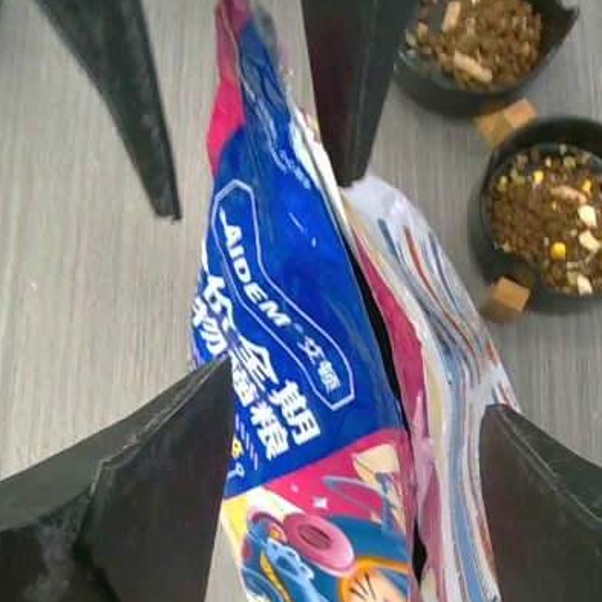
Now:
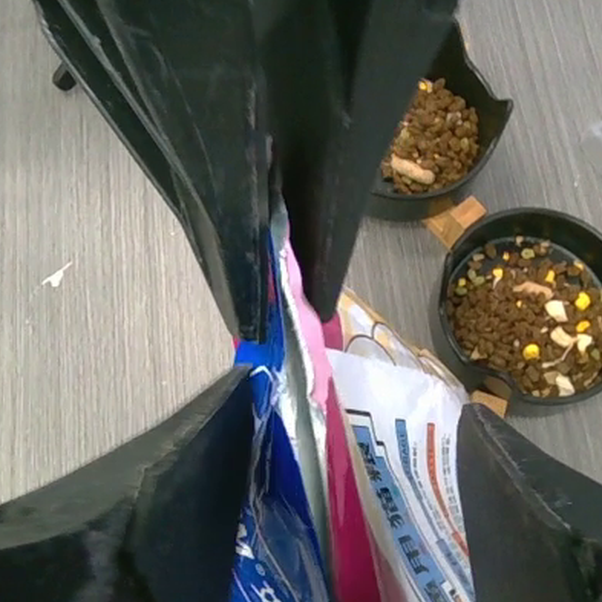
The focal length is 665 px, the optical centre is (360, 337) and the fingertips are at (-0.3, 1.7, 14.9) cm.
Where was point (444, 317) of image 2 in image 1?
[483, 209]
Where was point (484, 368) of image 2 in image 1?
[513, 257]
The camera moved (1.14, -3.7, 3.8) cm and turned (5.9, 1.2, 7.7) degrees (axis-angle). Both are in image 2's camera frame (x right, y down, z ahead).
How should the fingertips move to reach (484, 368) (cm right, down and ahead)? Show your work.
Same point in image 1: (513, 257)
Lens distortion: small
Without the rotation = (513, 257) rotated by (-5.9, -1.2, -7.7) degrees = (490, 307)
Disparity in y = 307 − 368 = -61 px
Pixels from centre = 307 − 337 = -30 px
Depth = (focal length × move down − pixels from centre × move ahead) / disparity = (665 × (-3.7) − (-30) × 3.8) / (-61) = (-2460.5 − (-114)) / (-61) = -2346.5 / (-61) = 38.5 cm
Right of the camera = (x − centre x) × depth / focal length = (484 − 360) × 38.5 / 665 = 7.2 cm
Down from the camera = (y − centre y) × depth / focal length = (368 − 337) × 38.5 / 665 = 1.8 cm
From the fingertips = (right, down, depth) − fingertips = (7.2, 1.8, 38.5) − (-0.3, 1.7, 14.9) = (7.5, 0.1, 23.6) cm
Would closing now pinch that exact spot? no
